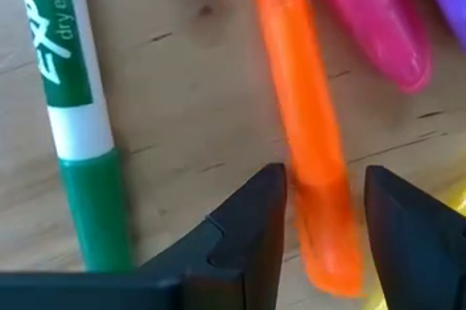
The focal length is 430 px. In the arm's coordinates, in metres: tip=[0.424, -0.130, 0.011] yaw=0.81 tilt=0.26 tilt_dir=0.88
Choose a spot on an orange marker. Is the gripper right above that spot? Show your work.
Orange marker: at (329, 235)
Going straight down, the gripper lands at: (331, 188)
Gap right in the picture ≈ -0.004 m
Gap up in the picture ≈ -0.007 m
Picture right, in the arm's axes = (cos(yaw), sin(yaw)) = (cos(0.81), sin(0.81)) = (0.689, 0.724)
Picture up, in the arm's axes = (-sin(yaw), cos(yaw)) = (-0.724, 0.689)
Move = gap right × picture right + gap up × picture up = -0.004 × (0.689, 0.724) + (-0.007) × (-0.724, 0.689) = (0.002, -0.008) m
Target = tip + move = (0.424, -0.130) + (0.002, -0.008) = (0.426, -0.138) m
Distance to move = √(0.002² + (-0.008)²) = 0.008 m
Lined up (within 0.02 m)? 0.008 < 0.02, so yes
